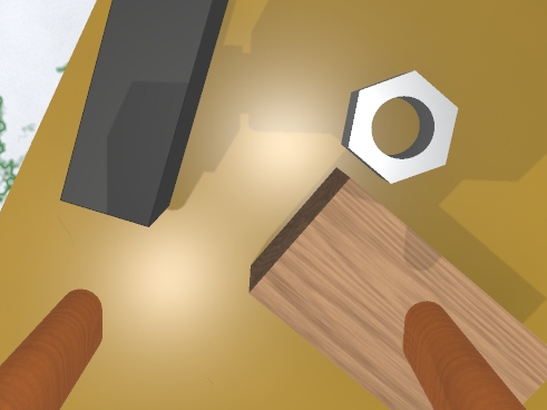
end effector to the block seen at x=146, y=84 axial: 3.3 centimeters
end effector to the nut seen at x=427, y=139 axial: 5.7 centimeters
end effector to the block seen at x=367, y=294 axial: 3.7 centimeters
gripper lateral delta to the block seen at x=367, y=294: 3.5 centimeters to the right
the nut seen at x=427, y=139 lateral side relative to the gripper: Right
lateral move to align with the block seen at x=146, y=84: 3.1 centimeters to the left
